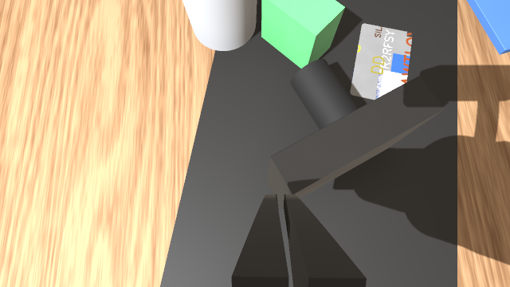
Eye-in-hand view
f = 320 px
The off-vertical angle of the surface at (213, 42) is 2 deg.
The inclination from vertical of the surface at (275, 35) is 0 deg.
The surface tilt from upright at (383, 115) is 90 deg.
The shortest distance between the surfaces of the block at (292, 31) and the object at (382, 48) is 1 inch.
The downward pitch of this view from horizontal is 74 deg.
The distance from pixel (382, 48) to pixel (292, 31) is 4 inches.
